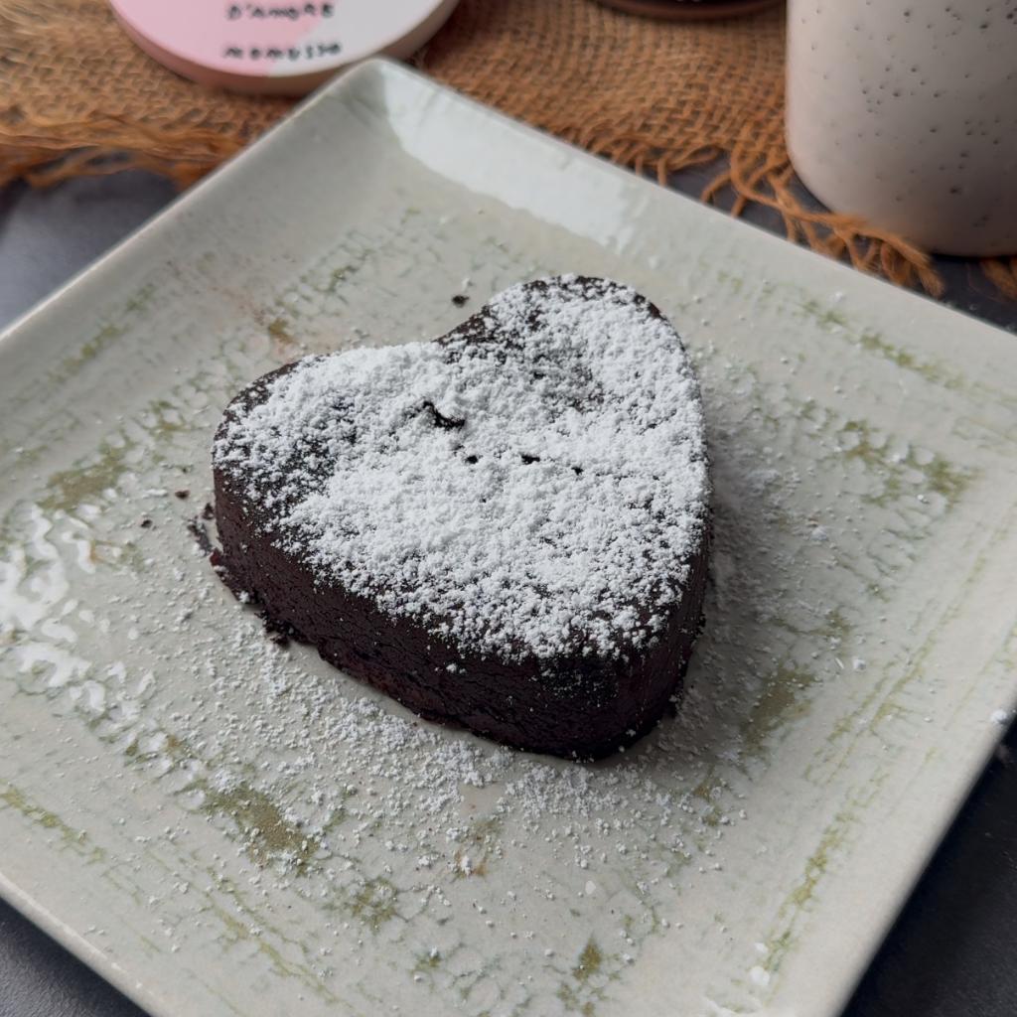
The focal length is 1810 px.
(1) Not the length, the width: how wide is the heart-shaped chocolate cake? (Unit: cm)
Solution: 9.3
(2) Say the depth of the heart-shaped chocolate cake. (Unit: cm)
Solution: 33.6
